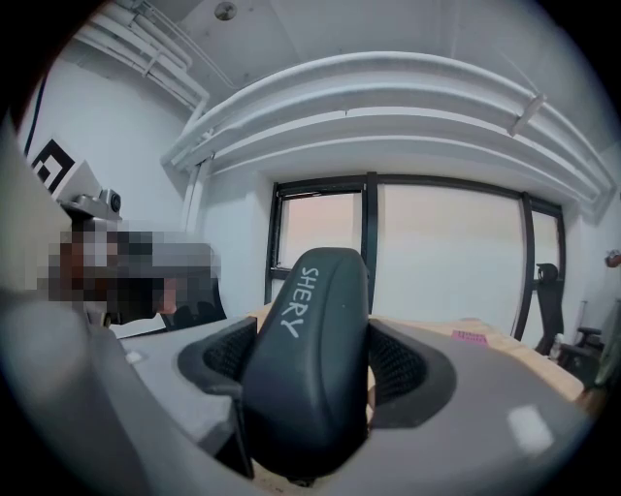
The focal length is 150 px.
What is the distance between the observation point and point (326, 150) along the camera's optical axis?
0.990 metres

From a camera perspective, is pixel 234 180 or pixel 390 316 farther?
pixel 234 180

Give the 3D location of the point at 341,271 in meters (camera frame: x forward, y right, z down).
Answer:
(0.097, 0.019, 0.016)

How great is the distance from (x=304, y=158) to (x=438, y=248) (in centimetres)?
128.5

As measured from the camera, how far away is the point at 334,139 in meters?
0.980

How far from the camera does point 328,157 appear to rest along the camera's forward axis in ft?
3.253

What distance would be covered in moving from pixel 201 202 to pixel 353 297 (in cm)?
191.0

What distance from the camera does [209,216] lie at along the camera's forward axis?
1.390m

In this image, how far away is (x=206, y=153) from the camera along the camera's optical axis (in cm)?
106.4

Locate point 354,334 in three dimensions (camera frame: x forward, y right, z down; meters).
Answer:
(0.070, 0.023, 0.047)

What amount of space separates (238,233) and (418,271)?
1.536 m

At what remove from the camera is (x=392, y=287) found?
1.059 metres

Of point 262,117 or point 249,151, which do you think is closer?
point 262,117

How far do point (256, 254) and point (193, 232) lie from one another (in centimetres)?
69.1

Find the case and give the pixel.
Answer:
(309,348)

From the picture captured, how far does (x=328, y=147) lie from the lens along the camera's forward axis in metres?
0.986

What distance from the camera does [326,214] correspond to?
1305mm

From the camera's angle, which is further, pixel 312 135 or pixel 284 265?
pixel 284 265
